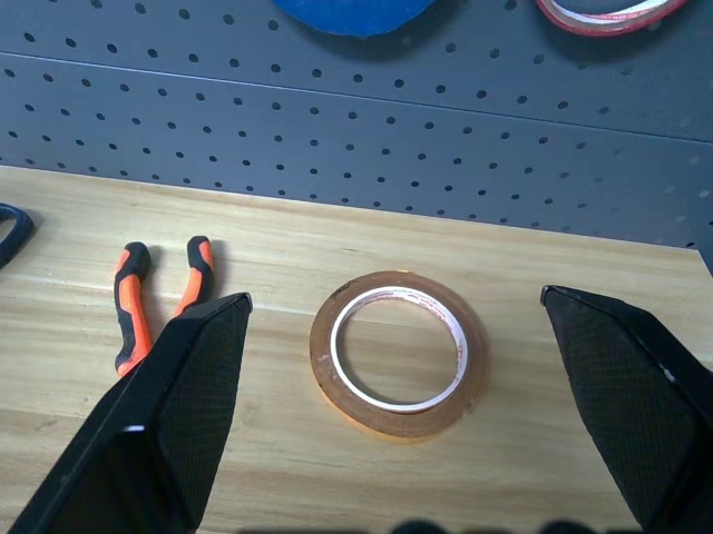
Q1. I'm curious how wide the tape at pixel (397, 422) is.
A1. 105 millimeters

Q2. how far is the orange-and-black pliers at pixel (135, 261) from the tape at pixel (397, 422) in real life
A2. 185 millimeters

